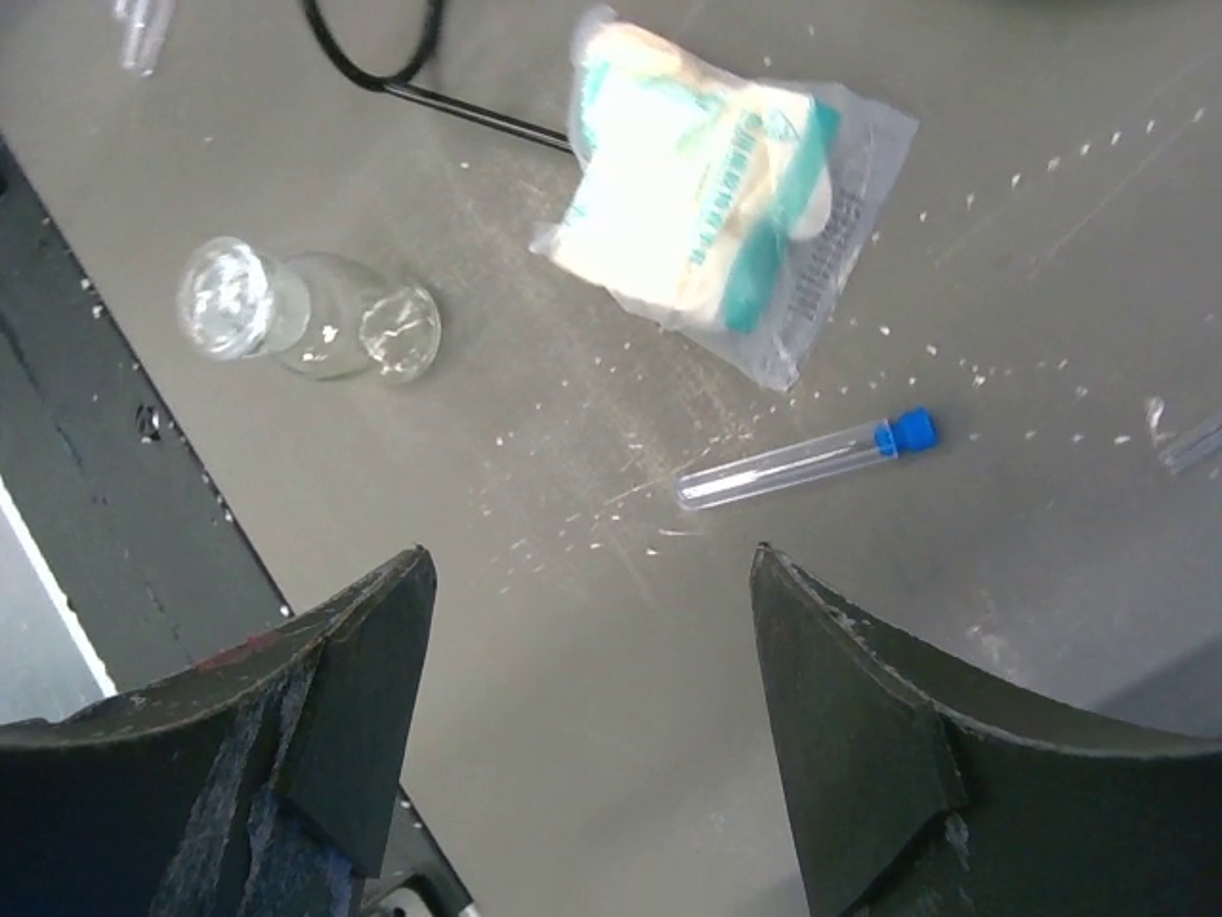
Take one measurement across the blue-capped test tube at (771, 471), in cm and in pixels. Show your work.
Real span ≈ 9.0 cm
Edges: (678, 499), (934, 425)
Span in pixels = √((934 − 678)² + (499 − 425)²) = 266 px
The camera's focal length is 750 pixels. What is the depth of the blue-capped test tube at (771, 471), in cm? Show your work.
Depth = focal length × real span ÷ span in pixels = 750 × 9.0 ÷ 266 = 25.4 cm
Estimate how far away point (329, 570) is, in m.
0.332
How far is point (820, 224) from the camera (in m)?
0.241
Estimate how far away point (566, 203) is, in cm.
28.6
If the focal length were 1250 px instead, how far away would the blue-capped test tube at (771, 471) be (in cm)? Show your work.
Depth = focal length × real span ÷ span in pixels = 1250 × 9.0 ÷ 266 = 42.3 cm
